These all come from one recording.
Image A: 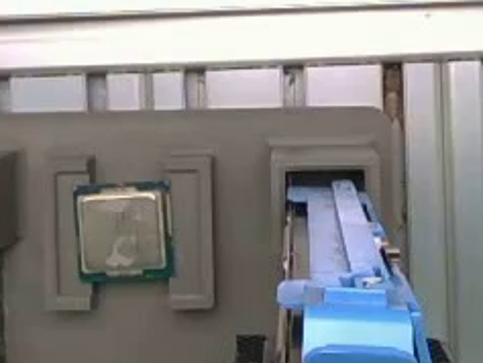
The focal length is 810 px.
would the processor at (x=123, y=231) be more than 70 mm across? nope
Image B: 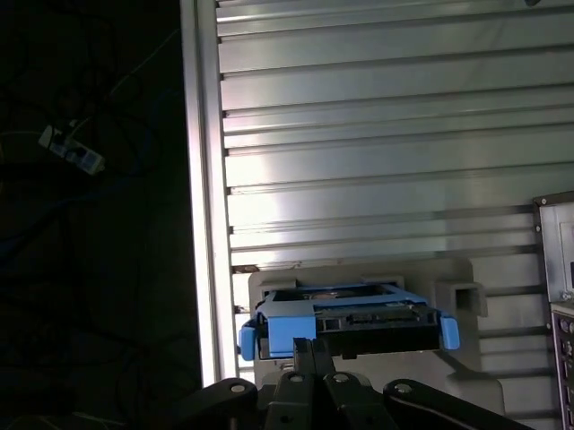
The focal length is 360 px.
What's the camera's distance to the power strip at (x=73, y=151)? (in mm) roughly 1191 mm
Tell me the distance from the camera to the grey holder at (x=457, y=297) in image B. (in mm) roughly 324 mm
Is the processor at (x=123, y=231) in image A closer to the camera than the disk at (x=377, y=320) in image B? nope
